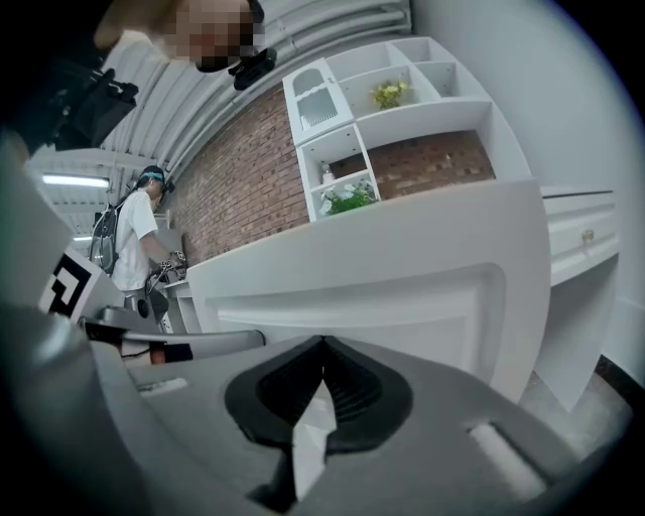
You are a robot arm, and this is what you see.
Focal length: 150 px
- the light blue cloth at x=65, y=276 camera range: Not in this picture
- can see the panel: Yes
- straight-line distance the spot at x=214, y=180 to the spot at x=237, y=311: 189.3 cm
